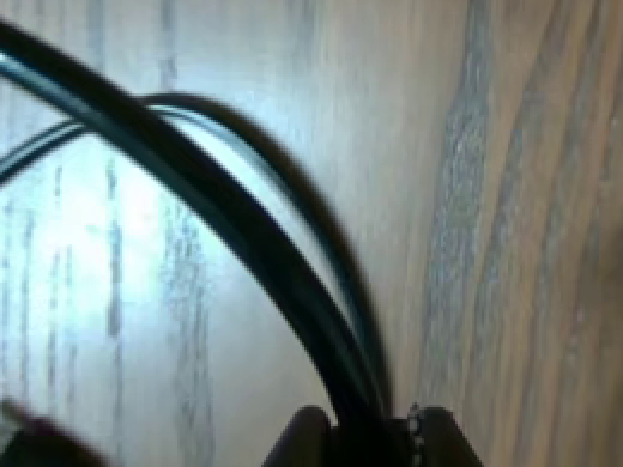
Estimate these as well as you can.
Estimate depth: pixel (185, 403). Approx. 19.1 cm
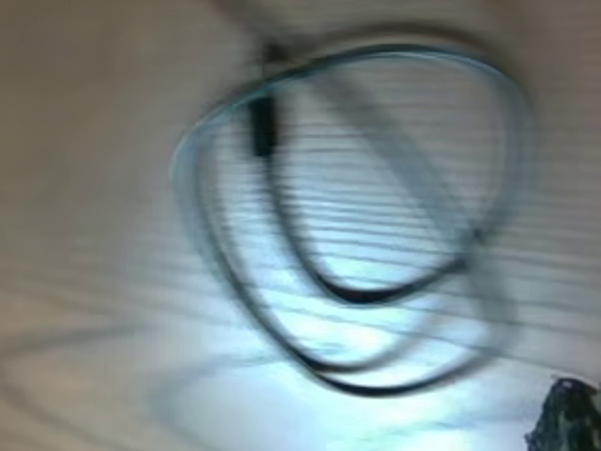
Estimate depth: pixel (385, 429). Approx. 27.2 cm
